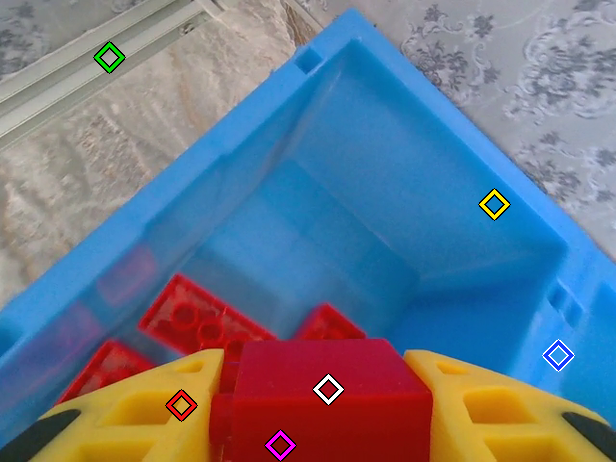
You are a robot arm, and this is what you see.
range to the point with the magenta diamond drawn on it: 6 cm
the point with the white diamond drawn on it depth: 7 cm
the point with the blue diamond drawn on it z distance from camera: 15 cm
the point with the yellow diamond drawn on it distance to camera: 17 cm
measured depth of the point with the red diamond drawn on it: 6 cm
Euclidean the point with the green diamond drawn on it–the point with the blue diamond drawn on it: 31 cm
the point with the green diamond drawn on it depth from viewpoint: 25 cm
